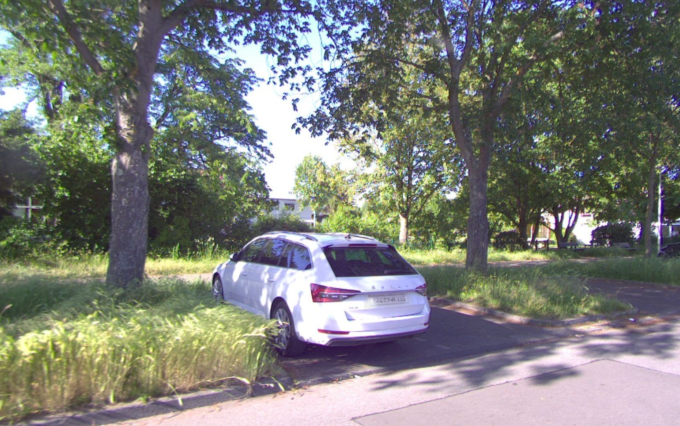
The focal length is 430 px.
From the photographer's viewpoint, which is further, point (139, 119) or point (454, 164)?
point (454, 164)

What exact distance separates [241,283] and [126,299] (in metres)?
1.64

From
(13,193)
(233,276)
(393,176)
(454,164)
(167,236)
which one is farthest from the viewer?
(393,176)

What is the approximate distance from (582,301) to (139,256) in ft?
27.5

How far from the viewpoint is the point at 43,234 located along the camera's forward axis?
42.7 feet

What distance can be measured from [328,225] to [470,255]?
10218 millimetres

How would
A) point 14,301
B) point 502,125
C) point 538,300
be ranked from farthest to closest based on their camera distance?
point 502,125
point 538,300
point 14,301

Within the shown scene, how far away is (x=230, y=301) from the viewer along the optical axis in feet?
23.3

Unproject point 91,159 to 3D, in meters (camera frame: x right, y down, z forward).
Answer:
(-7.84, -1.62, 13.28)

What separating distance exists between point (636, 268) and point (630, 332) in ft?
29.0

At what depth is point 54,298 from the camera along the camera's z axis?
18.6 feet

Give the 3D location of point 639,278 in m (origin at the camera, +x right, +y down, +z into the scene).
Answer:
(9.05, 1.92, 13.76)

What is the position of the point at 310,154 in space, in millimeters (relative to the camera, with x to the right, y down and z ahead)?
(-4864, -8914, 69434)

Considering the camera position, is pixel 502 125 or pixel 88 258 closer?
pixel 502 125

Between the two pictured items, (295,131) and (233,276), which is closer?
(233,276)

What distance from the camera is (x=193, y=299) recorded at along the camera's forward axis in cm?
606

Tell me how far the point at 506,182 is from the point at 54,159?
23281 mm

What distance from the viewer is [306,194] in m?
70.1

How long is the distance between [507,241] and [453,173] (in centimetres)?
725

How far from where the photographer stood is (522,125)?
10.5 metres

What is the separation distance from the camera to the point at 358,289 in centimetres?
486

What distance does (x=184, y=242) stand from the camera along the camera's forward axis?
50.8ft

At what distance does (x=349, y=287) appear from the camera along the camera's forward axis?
4756 mm
